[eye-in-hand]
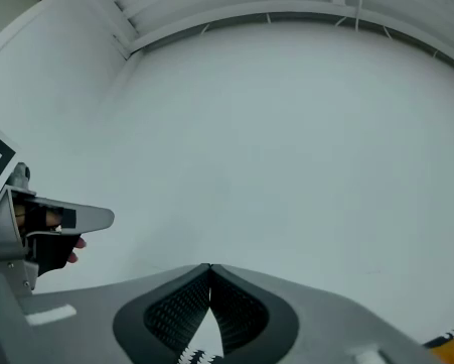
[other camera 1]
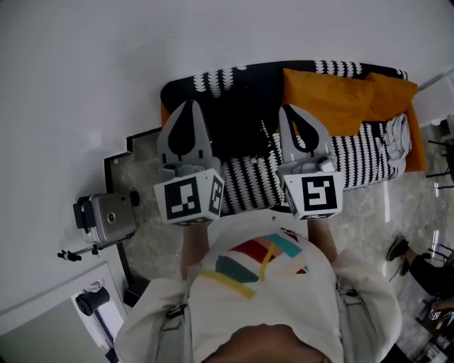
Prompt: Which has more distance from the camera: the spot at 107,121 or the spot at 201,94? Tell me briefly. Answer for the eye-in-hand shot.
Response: That would be the spot at 107,121.

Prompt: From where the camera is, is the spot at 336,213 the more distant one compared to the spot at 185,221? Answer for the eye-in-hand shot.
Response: nope

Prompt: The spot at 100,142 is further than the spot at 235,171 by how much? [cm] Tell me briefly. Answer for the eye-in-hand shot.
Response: 25.7 centimetres, approximately.

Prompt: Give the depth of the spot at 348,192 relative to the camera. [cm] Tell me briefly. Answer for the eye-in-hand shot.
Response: That's 45.2 centimetres.

